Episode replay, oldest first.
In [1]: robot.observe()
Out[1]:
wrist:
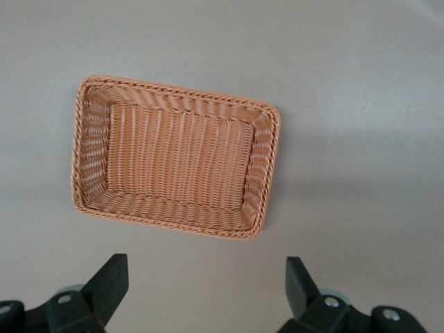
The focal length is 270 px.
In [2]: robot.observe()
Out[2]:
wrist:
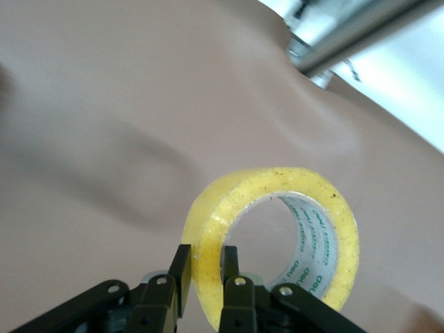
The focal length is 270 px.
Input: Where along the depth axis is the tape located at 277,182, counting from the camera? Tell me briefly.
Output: Maybe 0.158 m.
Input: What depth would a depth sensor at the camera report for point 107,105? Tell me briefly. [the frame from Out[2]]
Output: About 0.358 m.
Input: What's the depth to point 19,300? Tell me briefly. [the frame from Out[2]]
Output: About 0.334 m from the camera.
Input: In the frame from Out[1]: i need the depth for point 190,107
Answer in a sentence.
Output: It's 0.488 m away.
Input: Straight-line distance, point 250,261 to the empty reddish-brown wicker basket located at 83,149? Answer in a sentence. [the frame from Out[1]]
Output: They're about 0.387 m apart.
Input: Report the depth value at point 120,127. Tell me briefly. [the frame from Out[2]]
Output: 0.362 m from the camera.
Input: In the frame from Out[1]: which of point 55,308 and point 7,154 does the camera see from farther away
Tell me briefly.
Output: Farther: point 7,154
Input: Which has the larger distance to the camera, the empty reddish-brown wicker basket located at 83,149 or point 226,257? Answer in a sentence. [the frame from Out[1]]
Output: That would be point 226,257.
